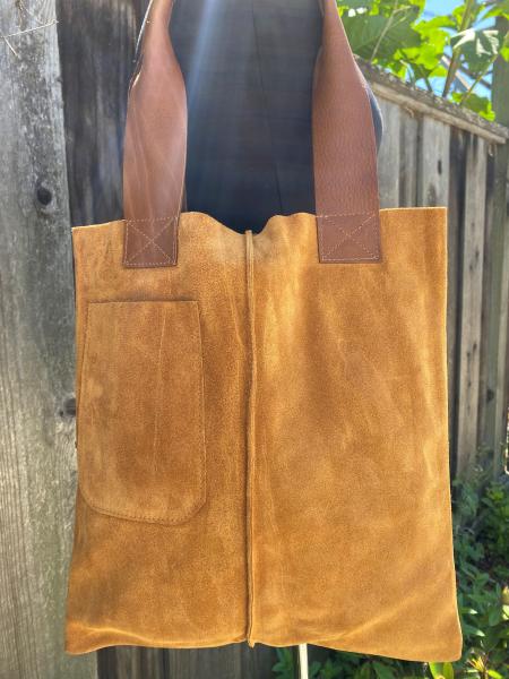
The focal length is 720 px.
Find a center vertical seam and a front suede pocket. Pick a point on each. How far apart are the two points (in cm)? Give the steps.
Center vertical seam: pixel (249, 417), depth ≈ 69.5 cm
Front suede pocket: pixel (143, 411), depth ≈ 71.2 cm
Gap across the image ≈ 10.5 cm
Depth gap = 71.2 − 69.5 = 1.7 cm
Straight-line distance = √(gap across the image² + depth gap²) = √(10.5² + 1.7²) = 10.6 cm
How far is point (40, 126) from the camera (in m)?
0.884
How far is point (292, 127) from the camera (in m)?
0.757
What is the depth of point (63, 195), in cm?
92.2
